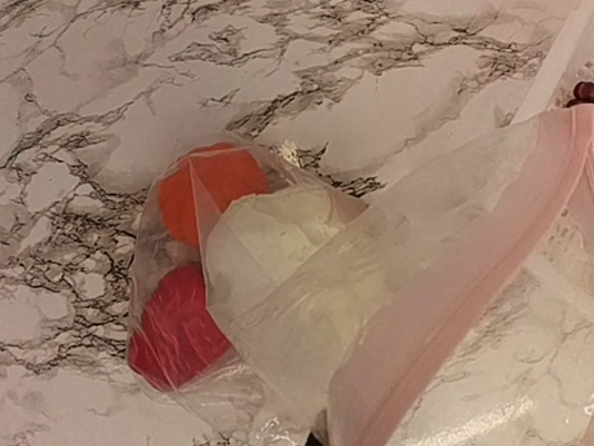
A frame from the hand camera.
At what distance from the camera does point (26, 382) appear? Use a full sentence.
Relative to the camera, point (26, 382) sits at a depth of 13 in.

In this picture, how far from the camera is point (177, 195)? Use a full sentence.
Measured from the camera, point (177, 195) is 12 in away.

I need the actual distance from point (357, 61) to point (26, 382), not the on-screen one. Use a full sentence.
The segment joining point (357, 61) and point (26, 382) has a length of 16 in.

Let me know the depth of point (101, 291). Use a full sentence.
Point (101, 291) is at a depth of 13 in.

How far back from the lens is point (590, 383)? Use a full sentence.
The range from the camera to point (590, 383) is 13 in.

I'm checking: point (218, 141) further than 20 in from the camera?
no

